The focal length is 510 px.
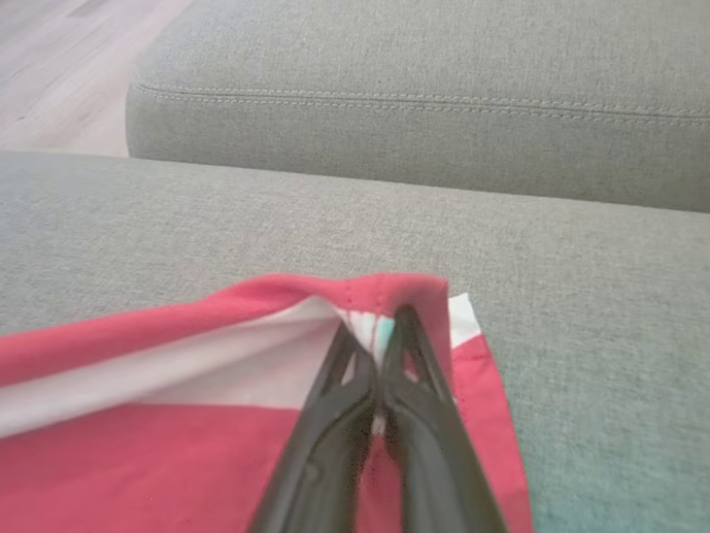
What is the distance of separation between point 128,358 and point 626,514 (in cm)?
15.2

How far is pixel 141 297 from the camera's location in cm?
20.6

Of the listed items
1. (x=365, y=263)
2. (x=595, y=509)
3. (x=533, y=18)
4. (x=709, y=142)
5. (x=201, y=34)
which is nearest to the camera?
(x=595, y=509)

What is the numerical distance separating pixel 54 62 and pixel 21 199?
1328 mm

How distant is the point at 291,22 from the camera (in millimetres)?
425

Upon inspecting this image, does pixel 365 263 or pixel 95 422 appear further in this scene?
pixel 365 263

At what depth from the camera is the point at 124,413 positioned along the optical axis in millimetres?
165

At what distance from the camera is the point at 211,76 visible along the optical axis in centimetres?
42.0

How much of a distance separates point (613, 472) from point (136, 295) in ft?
0.592

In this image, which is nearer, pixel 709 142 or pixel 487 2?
pixel 709 142

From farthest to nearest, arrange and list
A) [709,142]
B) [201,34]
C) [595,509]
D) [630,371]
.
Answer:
[201,34], [709,142], [630,371], [595,509]

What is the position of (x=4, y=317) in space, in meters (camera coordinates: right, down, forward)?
(-0.142, 0.021, 0.208)

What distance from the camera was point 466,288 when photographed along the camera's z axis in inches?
7.41

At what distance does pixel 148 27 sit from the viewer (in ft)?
4.642

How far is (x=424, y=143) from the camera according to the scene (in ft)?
1.214

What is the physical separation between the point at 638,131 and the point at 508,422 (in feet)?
0.878

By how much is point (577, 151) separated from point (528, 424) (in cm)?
25.2

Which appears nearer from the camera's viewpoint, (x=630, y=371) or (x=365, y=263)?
(x=630, y=371)

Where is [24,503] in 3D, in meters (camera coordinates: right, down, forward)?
(-0.098, 0.070, 0.149)

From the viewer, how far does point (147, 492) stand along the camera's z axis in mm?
146

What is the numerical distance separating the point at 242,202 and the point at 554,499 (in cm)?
18.8

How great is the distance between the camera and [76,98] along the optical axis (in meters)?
1.195

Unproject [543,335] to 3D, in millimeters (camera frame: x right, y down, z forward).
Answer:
(63, 23, 167)
